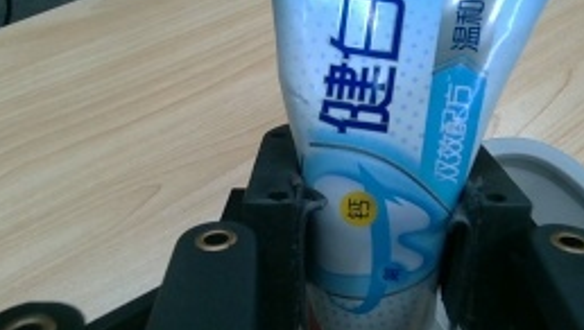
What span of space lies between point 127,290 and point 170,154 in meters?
0.076

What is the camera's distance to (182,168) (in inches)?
10.74

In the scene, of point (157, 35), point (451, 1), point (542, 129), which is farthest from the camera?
point (157, 35)

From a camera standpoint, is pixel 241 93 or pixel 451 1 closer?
pixel 451 1

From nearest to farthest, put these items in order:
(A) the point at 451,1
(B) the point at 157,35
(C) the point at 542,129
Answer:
(A) the point at 451,1 → (C) the point at 542,129 → (B) the point at 157,35

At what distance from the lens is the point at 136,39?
326 mm

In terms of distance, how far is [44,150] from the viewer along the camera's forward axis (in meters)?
0.283

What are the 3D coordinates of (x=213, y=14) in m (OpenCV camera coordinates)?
(-0.053, -0.103, 0.335)

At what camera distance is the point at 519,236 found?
0.252 feet

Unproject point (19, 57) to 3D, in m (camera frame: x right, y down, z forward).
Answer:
(-0.176, -0.070, 0.323)

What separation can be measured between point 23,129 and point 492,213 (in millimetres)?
286

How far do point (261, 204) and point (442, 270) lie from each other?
1.38 inches

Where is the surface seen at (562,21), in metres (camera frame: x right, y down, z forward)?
(0.182, -0.097, 0.316)

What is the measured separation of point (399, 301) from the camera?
0.087 m

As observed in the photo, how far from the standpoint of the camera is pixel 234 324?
58 millimetres

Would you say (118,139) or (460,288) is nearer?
(460,288)

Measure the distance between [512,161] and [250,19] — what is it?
9.26 inches

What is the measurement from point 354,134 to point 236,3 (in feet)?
0.937

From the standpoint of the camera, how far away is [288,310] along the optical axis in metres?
0.083

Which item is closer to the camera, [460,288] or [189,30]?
[460,288]

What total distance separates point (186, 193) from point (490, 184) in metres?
0.203

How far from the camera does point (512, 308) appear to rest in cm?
7.9

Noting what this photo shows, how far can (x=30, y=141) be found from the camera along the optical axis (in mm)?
287
